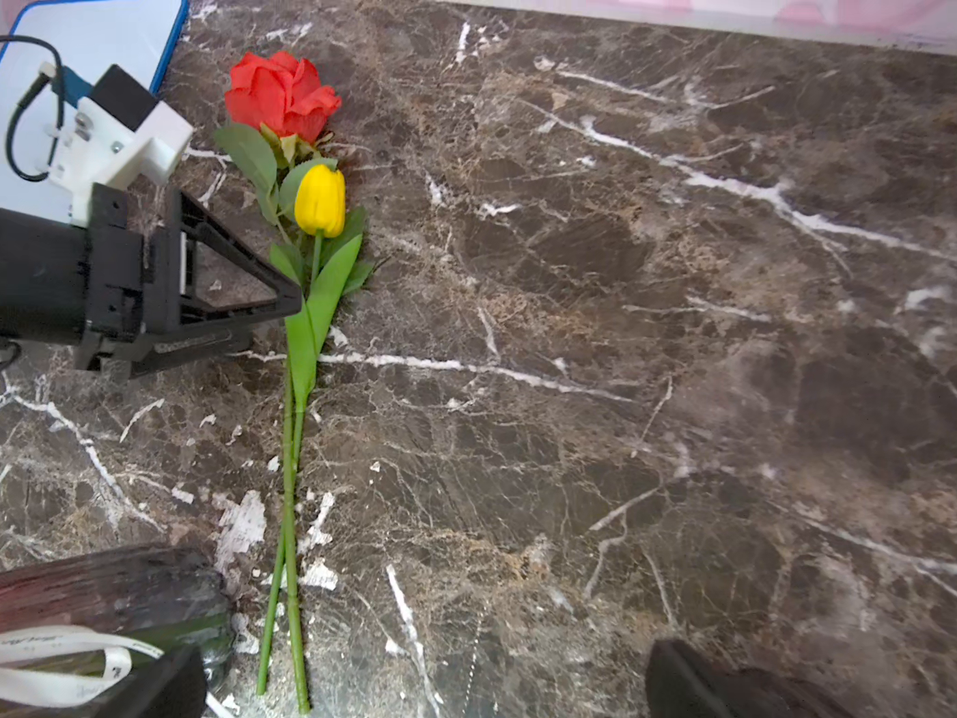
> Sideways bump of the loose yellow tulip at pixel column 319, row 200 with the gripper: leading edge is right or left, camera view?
left
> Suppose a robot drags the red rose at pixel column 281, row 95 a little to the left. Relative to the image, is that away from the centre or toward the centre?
away from the centre
